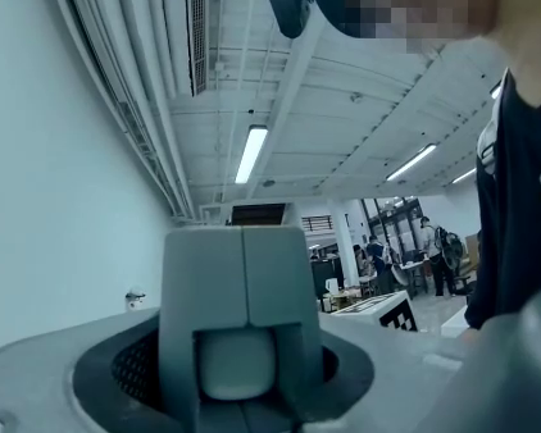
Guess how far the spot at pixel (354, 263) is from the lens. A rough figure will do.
406 cm
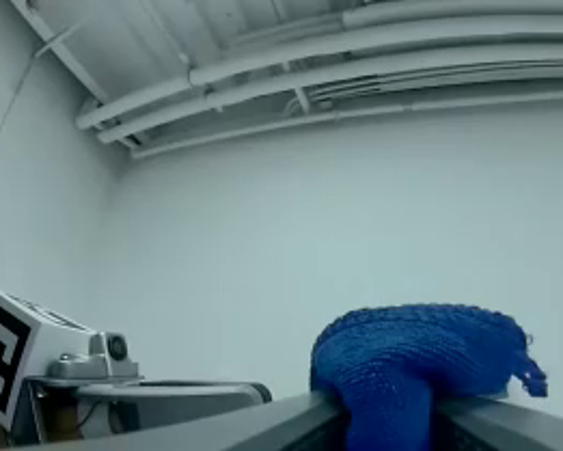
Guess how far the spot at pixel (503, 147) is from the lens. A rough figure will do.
138 cm
